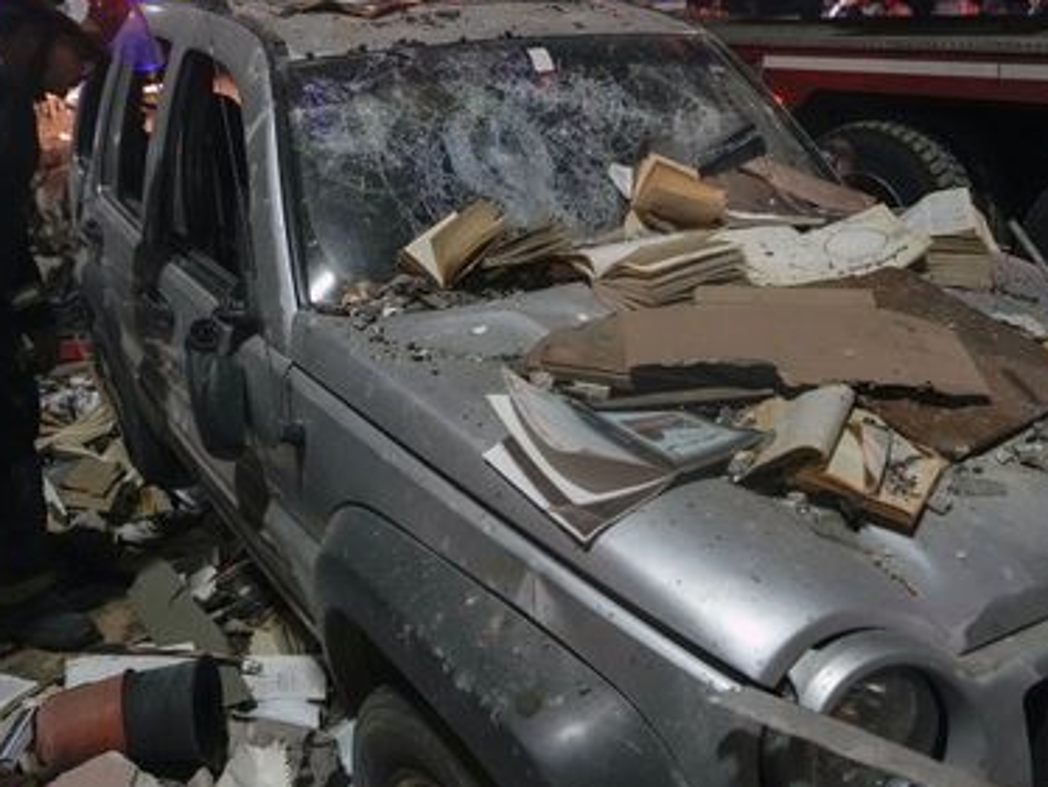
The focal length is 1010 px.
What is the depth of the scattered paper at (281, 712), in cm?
288.9
